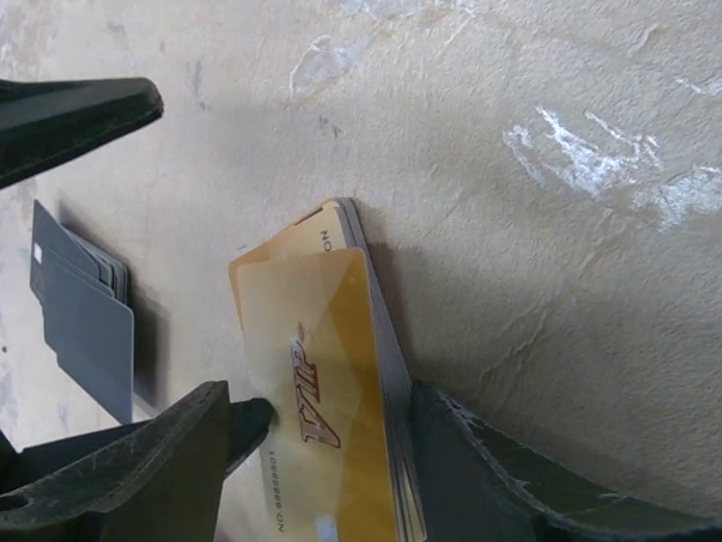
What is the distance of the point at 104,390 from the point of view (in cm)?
26.3

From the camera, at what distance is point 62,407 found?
13.64 inches

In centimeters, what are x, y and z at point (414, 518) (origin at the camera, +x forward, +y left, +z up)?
(15.0, -1.3, -6.1)

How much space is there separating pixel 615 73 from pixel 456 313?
0.196 feet

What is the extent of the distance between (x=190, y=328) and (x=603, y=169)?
16.4 cm

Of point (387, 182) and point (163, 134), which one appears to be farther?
point (163, 134)

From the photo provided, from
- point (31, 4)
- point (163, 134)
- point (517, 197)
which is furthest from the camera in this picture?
point (31, 4)

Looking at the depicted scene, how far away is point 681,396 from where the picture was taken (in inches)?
4.40

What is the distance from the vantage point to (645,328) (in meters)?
0.115

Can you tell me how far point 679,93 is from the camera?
0.356 ft

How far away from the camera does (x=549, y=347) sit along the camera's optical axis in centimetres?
12.9

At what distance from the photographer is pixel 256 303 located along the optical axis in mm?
175

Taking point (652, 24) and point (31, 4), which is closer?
point (652, 24)

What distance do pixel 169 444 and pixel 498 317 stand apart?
0.076 meters

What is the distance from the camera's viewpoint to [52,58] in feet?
1.010

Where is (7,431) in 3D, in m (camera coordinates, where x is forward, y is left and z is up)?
(0.438, 0.266, -0.120)

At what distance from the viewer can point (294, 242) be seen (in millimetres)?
168

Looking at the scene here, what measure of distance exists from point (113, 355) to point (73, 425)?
0.112 m

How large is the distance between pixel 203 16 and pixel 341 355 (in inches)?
5.12

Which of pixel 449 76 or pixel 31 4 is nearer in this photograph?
pixel 449 76

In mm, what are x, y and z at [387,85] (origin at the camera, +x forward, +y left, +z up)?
(153, -6, 46)

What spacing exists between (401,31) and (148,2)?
0.133 metres

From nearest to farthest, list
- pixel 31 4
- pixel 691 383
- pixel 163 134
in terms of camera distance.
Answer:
1. pixel 691 383
2. pixel 163 134
3. pixel 31 4
